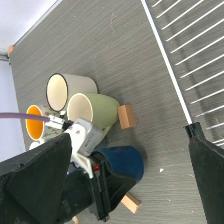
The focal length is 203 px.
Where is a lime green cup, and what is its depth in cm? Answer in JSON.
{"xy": [97, 109], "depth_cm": 40.1}
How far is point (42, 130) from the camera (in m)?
0.468
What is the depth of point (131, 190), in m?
0.473
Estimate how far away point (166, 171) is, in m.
0.416
